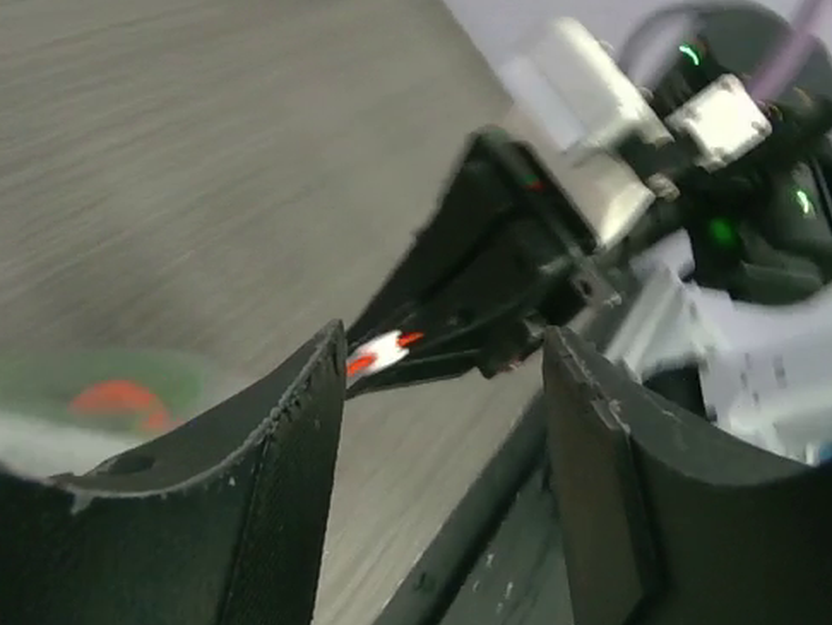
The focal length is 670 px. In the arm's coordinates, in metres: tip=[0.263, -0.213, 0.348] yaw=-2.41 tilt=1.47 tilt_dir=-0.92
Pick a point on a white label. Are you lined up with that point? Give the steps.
White label: at (36, 447)
Where the gripper would land, going straight down: (83, 534)
Error right in the picture ≈ -0.037 m
Error up in the picture ≈ 0.041 m
Picture right, in the arm's axes = (cos(yaw), sin(yaw)) = (cos(-2.41), sin(-2.41)) = (-0.744, -0.668)
Picture up, in the arm's axes = (-sin(yaw), cos(yaw)) = (0.668, -0.744)
Move = error right × picture right + error up × picture up = -0.037 × (-0.744, -0.668) + 0.041 × (0.668, -0.744) = (0.055, -0.006) m
New position = tip + move = (0.263, -0.213) + (0.055, -0.006) = (0.318, -0.219) m
Length of the move = √(0.055² + (-0.006)²) = 0.055 m
Lined up (within 0.02 m)? 0.055 ≥ 0.02, so no
